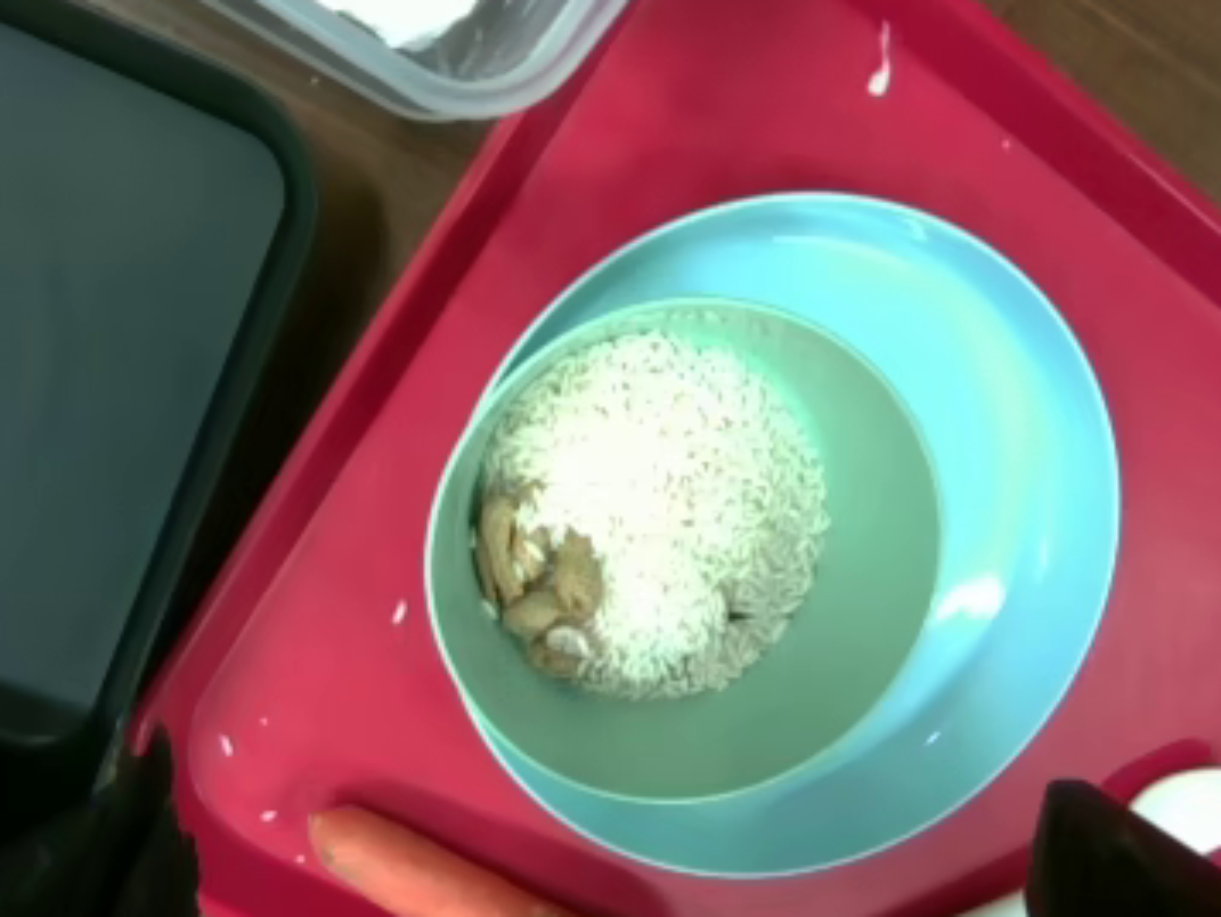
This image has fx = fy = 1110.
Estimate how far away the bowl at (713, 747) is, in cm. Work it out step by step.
True size ≈ 12.4 cm
Edge pixels: (684, 302), (684, 802)
Size in pixels = 802 - 302 = 500 px
Distance from the camera = focal length * true size / size in pixels = 1110 * 12.4 / 500 = 27.5 cm
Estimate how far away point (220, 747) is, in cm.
29.0
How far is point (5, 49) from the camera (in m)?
0.245
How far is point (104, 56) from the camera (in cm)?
24.8
